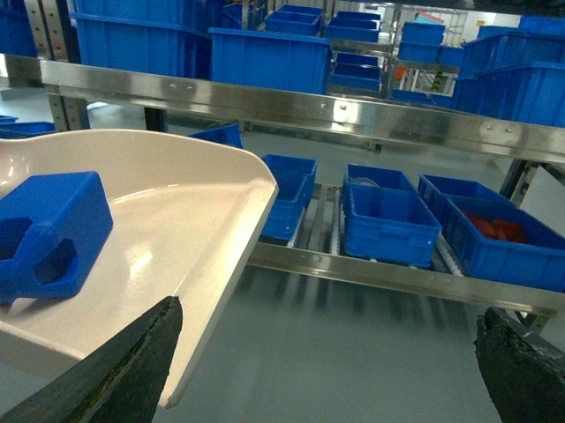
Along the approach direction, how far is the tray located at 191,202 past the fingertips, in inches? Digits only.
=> 7.7
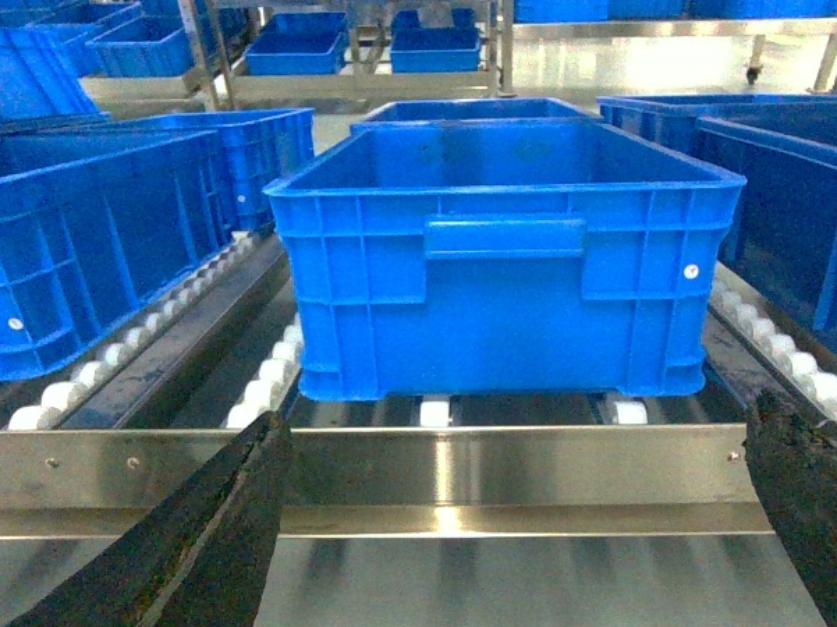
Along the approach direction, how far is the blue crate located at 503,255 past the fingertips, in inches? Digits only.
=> 10.0
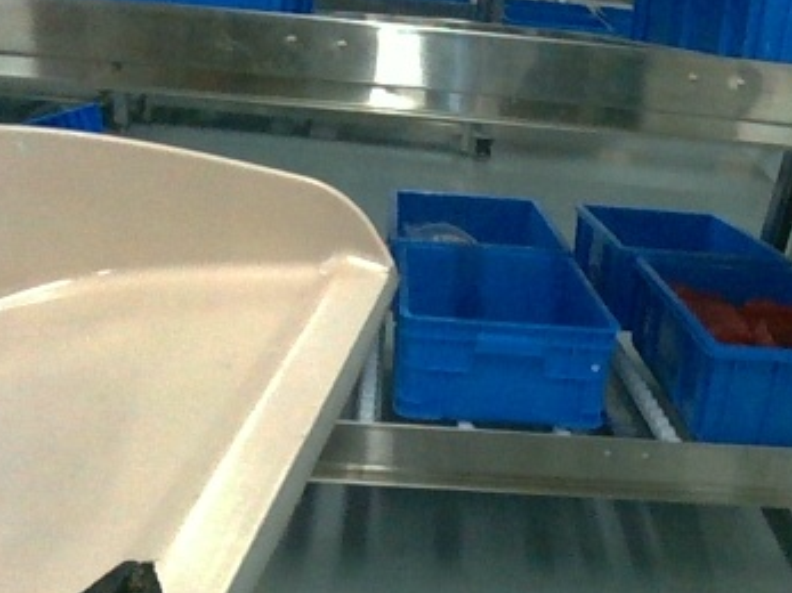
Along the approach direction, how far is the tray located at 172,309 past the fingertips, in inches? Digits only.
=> 7.9
